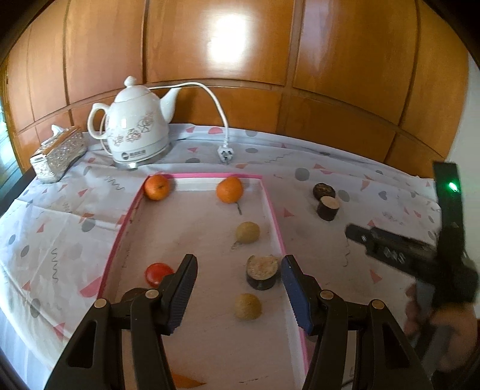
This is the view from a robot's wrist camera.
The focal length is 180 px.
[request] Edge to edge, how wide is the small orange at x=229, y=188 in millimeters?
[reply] 39
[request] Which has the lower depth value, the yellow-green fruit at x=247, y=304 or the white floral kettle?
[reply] yellow-green fruit
